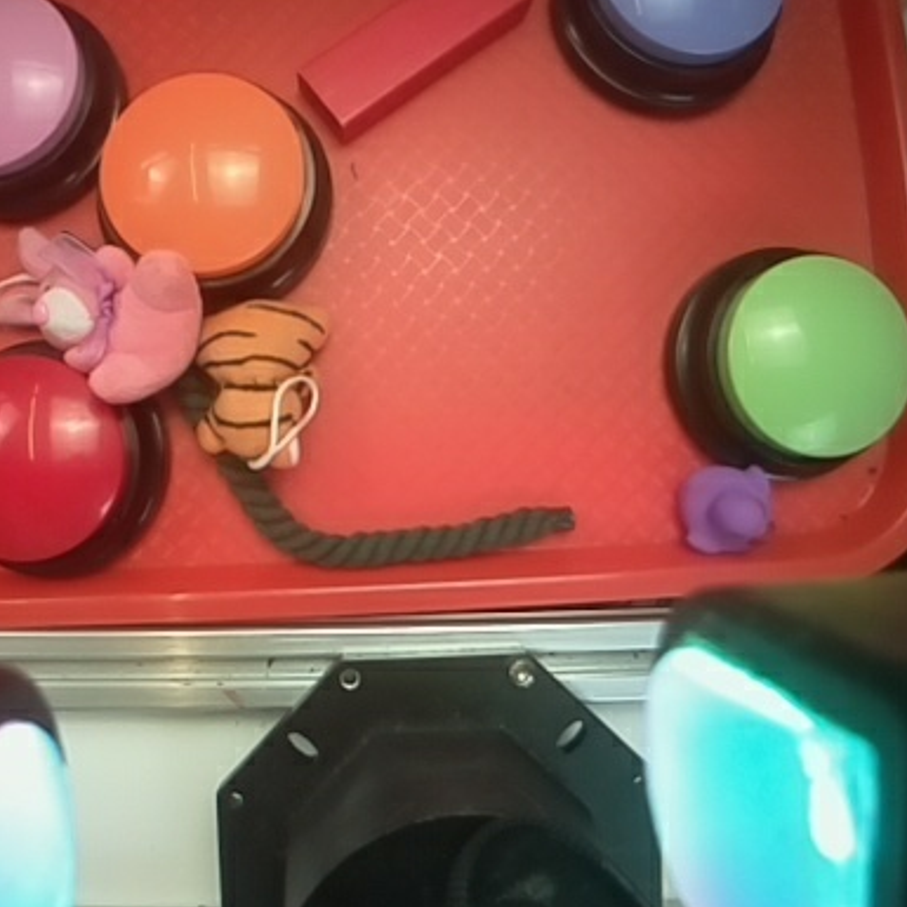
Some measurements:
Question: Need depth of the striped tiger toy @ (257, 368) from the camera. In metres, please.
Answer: 0.27 m

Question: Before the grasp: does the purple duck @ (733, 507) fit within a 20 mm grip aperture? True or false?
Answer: False

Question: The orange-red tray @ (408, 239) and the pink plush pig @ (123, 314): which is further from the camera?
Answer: The orange-red tray

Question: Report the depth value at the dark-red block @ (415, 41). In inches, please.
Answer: 12 in

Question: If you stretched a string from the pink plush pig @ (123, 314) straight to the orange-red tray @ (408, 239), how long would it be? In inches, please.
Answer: 5 in

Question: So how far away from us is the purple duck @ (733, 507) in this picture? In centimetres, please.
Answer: 29 cm

